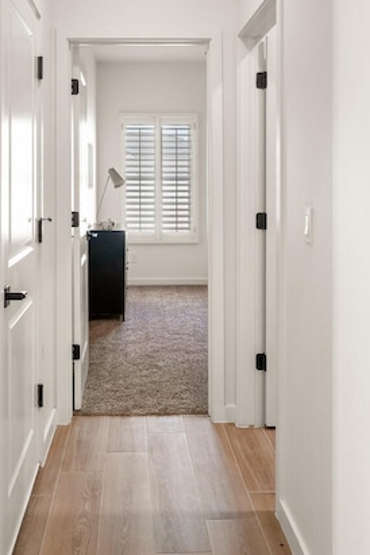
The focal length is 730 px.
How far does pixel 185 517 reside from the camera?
2.81 metres

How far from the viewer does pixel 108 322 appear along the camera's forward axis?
6.66 m

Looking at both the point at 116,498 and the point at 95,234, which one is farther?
the point at 95,234

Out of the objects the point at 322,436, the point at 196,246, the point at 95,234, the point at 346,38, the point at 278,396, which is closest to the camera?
the point at 346,38

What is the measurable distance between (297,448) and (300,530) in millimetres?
255

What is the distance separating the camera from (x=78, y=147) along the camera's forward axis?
12.9 feet

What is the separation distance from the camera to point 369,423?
162 cm

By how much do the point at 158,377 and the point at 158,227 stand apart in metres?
4.24

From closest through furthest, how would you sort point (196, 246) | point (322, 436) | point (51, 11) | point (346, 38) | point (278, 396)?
point (346, 38) < point (322, 436) < point (278, 396) < point (51, 11) < point (196, 246)

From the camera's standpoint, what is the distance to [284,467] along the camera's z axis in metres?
2.76

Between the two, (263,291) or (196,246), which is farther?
(196,246)

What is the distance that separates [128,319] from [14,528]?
13.9ft

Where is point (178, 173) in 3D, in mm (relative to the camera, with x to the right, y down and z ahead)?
(-78, -1268, 8759)

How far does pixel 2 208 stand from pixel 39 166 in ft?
3.41

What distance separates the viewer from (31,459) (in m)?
2.98

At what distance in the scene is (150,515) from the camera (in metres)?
2.82

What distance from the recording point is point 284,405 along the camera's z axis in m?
2.74

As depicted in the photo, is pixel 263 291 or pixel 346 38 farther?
pixel 263 291

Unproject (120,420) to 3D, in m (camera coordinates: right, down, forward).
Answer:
(-0.34, 0.74, 3.93)

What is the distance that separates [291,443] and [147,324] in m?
3.88

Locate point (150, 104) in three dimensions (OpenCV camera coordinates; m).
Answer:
(-0.41, -2.07, 8.56)

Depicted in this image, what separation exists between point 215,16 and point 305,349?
199 centimetres

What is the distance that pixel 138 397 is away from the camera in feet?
14.2
